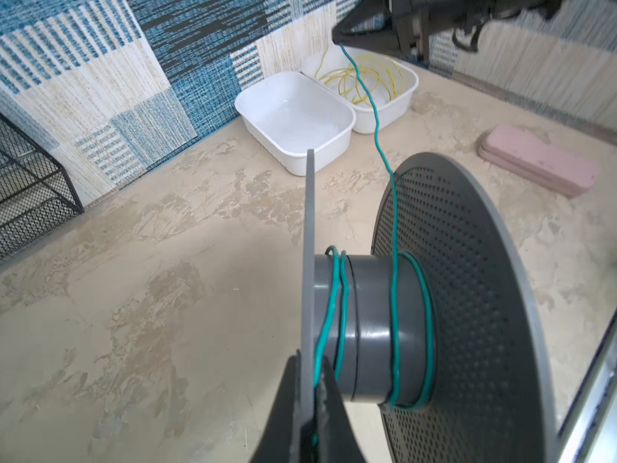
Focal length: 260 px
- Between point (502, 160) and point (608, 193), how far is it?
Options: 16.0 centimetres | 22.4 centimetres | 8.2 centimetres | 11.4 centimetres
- 16.0 centimetres
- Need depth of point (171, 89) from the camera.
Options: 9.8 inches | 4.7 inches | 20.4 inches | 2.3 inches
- 20.4 inches
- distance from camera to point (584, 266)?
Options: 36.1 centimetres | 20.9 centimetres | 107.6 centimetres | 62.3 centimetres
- 36.1 centimetres
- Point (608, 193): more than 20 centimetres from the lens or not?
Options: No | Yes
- Yes
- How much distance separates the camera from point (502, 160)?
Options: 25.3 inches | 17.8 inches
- 17.8 inches
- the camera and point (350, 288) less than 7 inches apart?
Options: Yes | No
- Yes
